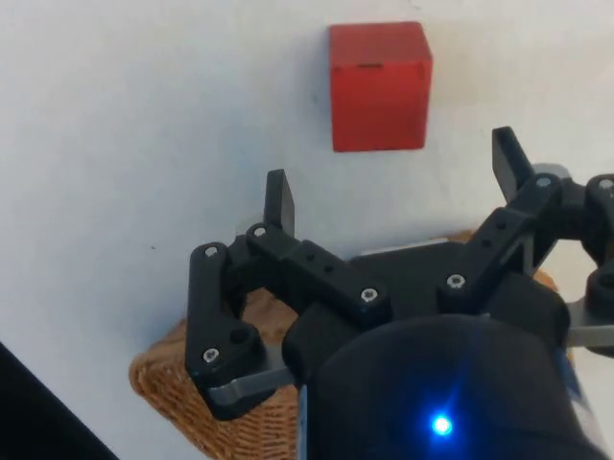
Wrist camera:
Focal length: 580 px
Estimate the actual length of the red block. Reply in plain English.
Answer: It measures roughly 6.6 centimeters.
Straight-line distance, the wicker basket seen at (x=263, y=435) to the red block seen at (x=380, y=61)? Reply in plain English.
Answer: Around 36.9 centimeters, point to point.
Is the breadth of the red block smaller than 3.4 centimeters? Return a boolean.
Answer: False
